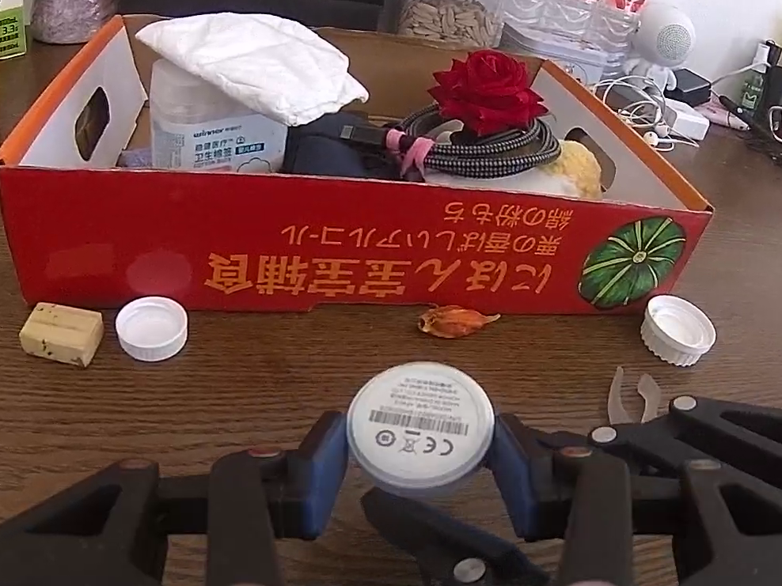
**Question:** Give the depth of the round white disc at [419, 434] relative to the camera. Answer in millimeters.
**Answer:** 136 mm

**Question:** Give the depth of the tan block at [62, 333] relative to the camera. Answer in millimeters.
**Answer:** 203 mm

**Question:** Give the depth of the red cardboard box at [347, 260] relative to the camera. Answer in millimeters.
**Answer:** 244 mm

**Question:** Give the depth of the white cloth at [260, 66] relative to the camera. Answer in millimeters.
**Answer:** 233 mm

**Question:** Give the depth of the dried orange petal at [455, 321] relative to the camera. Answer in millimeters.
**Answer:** 265 mm

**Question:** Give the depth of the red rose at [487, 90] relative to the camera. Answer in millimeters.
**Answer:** 303 mm

